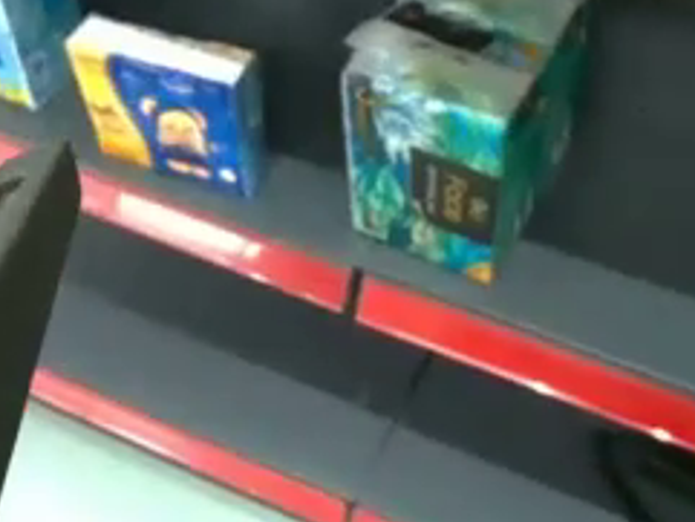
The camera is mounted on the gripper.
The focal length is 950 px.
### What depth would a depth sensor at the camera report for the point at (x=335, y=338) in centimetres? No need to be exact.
110 centimetres

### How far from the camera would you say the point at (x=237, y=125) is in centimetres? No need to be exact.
75 centimetres

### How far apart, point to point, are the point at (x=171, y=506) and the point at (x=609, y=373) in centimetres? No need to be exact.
55 centimetres

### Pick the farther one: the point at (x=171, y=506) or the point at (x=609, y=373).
the point at (x=171, y=506)

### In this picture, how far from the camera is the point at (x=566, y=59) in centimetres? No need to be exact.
72 centimetres

